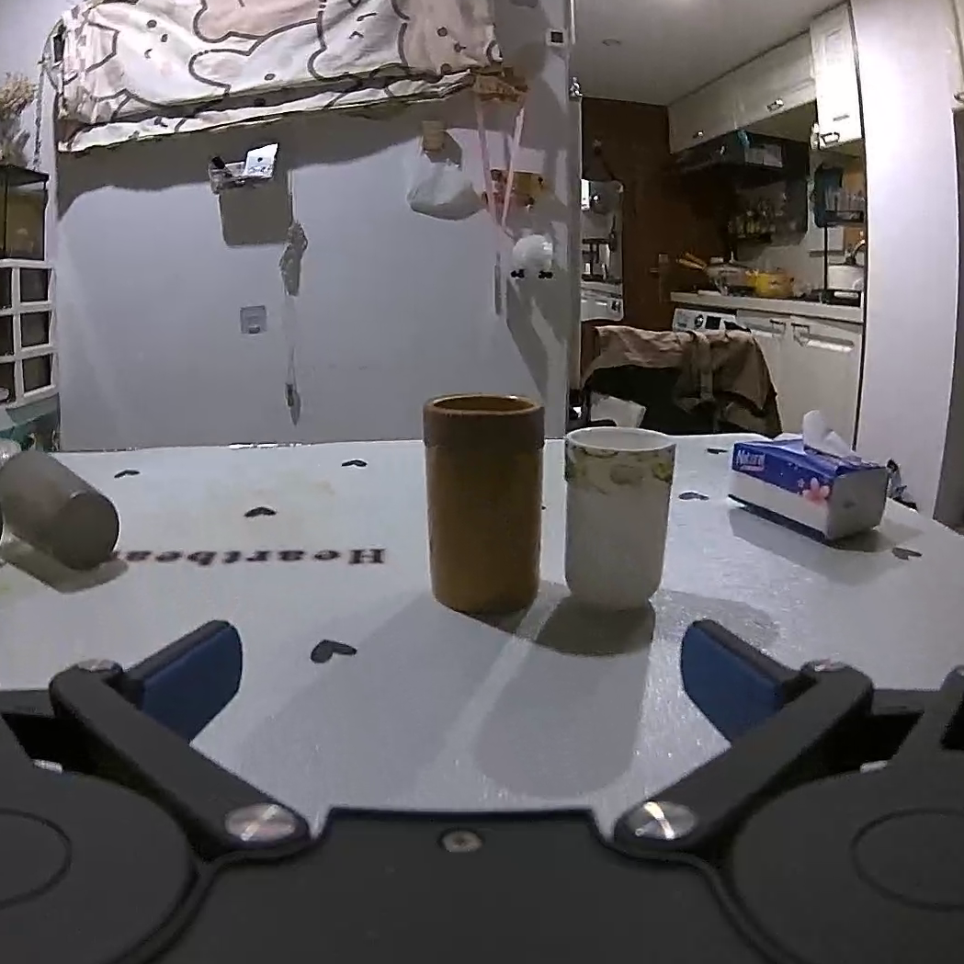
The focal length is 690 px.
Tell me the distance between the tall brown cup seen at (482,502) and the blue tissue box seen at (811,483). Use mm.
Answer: 272 mm.
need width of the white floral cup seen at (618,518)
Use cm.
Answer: 5.7 cm.
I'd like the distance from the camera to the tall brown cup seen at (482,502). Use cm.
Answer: 37.6 cm.
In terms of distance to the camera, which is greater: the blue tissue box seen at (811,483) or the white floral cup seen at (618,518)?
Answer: The blue tissue box.
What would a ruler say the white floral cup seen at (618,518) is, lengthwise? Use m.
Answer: 0.107 m.
